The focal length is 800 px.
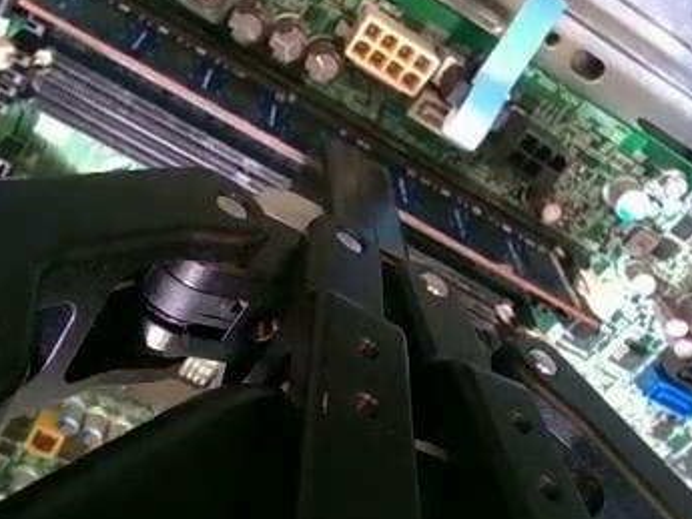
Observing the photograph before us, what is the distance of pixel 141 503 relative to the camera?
69mm

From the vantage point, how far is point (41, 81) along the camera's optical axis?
0.173m

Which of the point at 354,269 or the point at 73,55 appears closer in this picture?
the point at 354,269

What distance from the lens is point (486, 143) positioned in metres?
0.185

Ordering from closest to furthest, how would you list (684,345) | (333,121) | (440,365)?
1. (440,365)
2. (333,121)
3. (684,345)

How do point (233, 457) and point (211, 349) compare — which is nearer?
point (233, 457)

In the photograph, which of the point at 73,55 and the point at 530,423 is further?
the point at 73,55

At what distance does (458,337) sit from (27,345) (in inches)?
2.47

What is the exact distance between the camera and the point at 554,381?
0.374ft

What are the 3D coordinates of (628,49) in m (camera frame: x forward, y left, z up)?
(0.192, -0.069, 0.051)

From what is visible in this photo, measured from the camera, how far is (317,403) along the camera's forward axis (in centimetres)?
8.0

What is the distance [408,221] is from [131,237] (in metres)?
0.081

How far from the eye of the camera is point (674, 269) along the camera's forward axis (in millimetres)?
211

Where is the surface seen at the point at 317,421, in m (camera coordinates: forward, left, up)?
(0.077, 0.003, -0.016)

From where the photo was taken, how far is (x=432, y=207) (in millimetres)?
172

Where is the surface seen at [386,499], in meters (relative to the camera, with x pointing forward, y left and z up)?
(0.072, -0.004, -0.021)

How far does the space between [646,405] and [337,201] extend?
14.2 centimetres

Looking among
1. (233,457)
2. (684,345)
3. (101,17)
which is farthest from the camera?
(684,345)

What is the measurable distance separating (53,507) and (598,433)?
71 mm

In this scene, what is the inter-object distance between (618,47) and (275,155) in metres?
0.087

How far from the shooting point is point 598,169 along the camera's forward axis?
19.4cm

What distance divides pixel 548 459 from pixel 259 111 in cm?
9.6

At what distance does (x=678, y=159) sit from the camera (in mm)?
194
